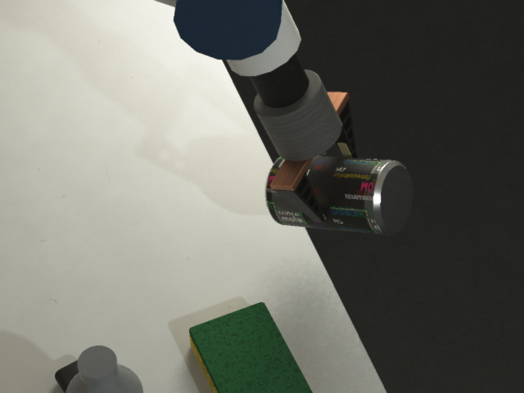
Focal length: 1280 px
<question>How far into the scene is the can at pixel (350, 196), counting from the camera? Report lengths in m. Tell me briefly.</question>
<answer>1.11 m from the camera.</answer>
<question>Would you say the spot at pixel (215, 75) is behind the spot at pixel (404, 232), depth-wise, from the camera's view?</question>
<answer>No.</answer>
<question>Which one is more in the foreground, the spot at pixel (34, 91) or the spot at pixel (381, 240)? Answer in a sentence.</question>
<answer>That would be the spot at pixel (34, 91).</answer>
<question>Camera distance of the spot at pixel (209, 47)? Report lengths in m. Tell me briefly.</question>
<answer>About 1.00 m.</answer>
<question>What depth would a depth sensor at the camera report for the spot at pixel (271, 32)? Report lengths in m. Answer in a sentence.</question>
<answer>That's 0.99 m.</answer>
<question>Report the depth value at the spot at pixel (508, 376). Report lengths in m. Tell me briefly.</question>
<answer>Somewhere near 2.21 m.</answer>
